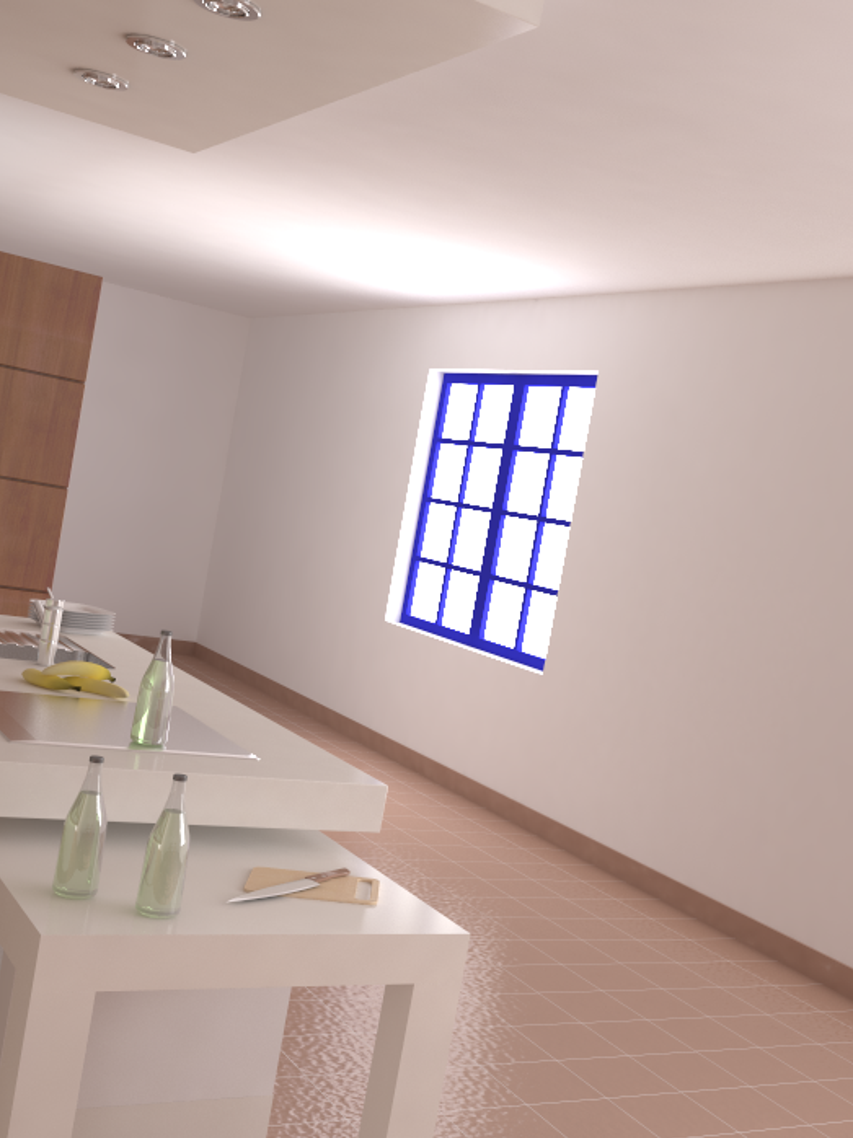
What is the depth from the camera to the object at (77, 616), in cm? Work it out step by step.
Opposite edges: (31, 610), (115, 619)
Actual size across the view ≈ 26.0 cm
Size in the image = √((115 - 31)² + (619 - 610)²) = 84 px
Focal length ≈ 1450 px
Distance = focal length × actual size / size in the image = 1450 × 26.0 / 84 = 448.8 cm
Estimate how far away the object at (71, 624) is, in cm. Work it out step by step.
Opposite edges: (30, 621), (113, 627)
Actual size across the view ≈ 25.8 cm
Size in the image = √((113 - 30)² + (627 - 621)²) = 83 px
Distance = focal length × actual size / size in the image = 1450 × 25.8 / 83 = 450.7 cm
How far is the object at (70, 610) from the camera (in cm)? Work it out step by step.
Opposite edges: (28, 610), (114, 619)
Actual size across the view ≈ 26.9 cm
Size in the image = √((114 - 28)² + (619 - 610)²) = 86 px
Distance = focal length × actual size / size in the image = 1450 × 26.9 / 86 = 453.5 cm
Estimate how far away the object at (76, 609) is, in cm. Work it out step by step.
Opposite edges: (29, 608), (114, 612)
Actual size across the view ≈ 26.4 cm
Size in the image = √((114 - 29)² + (612 - 608)²) = 85 px
Distance = focal length × actual size / size in the image = 1450 × 26.4 / 85 = 450.4 cm
